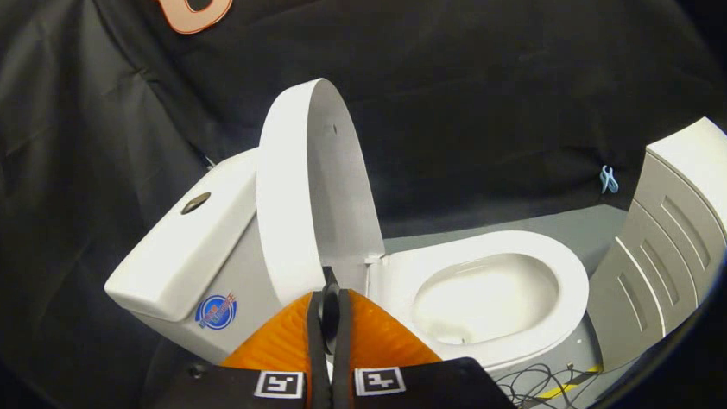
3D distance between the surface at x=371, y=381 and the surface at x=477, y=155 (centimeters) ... 108.1
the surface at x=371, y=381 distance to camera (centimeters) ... 7.0
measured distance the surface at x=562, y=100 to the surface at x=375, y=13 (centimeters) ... 77.4
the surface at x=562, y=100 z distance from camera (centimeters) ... 81.1
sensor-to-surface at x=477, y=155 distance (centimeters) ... 102.1
